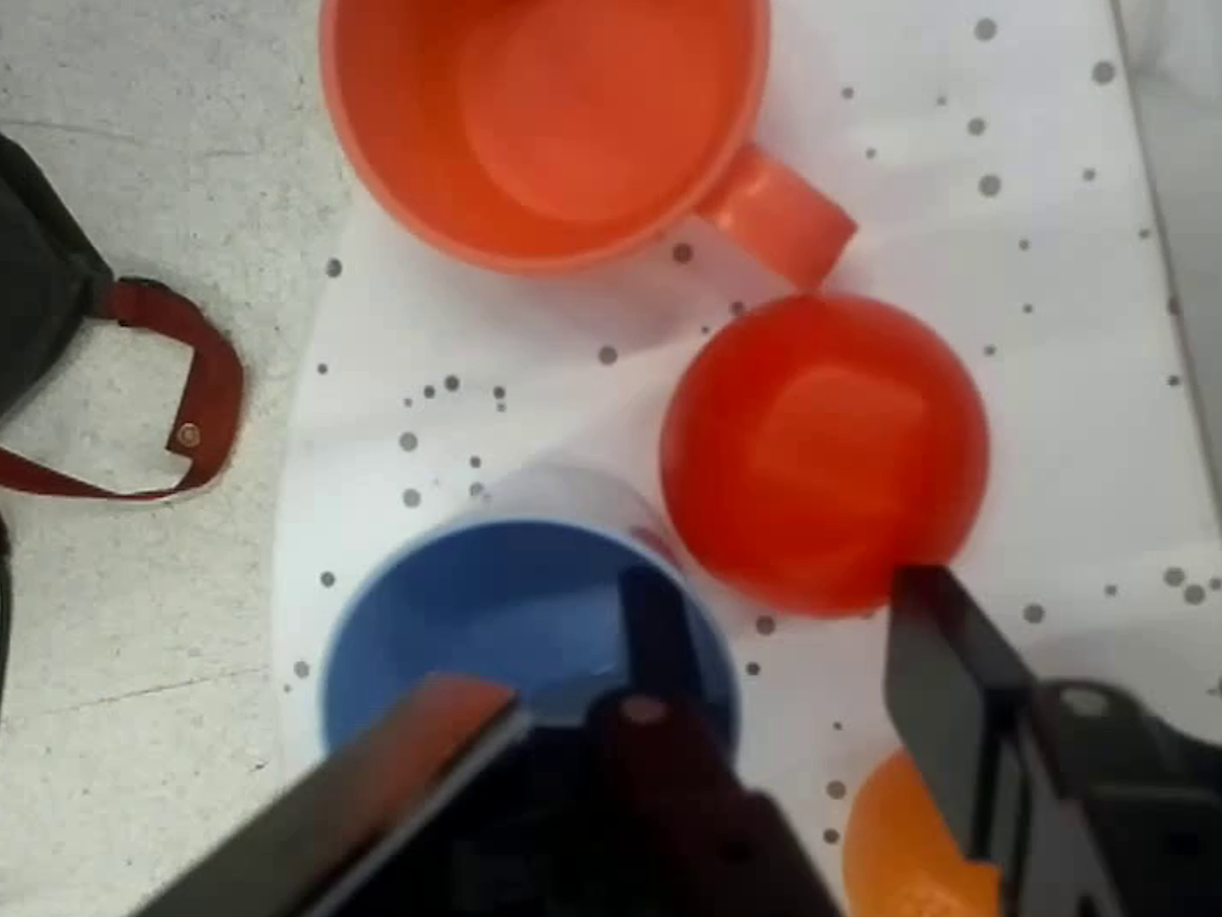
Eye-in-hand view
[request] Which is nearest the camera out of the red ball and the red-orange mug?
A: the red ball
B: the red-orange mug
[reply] A
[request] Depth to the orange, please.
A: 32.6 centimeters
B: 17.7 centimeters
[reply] B
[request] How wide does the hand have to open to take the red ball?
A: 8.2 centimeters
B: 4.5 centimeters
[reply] B
